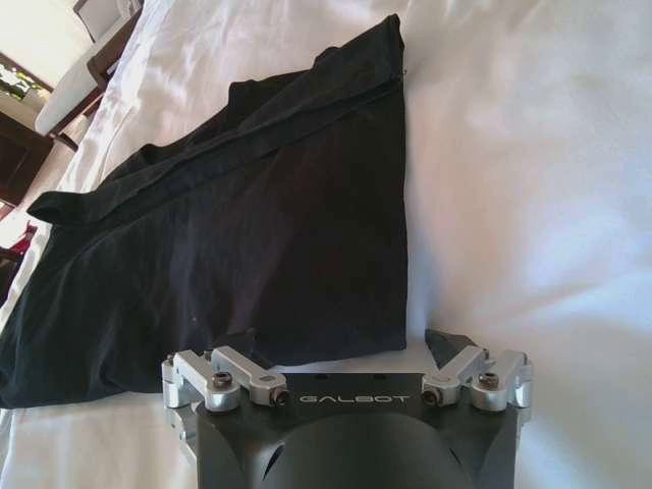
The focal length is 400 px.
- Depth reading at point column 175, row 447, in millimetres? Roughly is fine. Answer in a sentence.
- Seen from the camera, point column 175, row 447 lies at a depth of 262 mm.
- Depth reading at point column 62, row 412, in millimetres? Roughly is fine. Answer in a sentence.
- Seen from the camera, point column 62, row 412 lies at a depth of 350 mm.
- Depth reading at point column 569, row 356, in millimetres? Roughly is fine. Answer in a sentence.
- Seen from the camera, point column 569, row 356 lies at a depth of 155 mm.
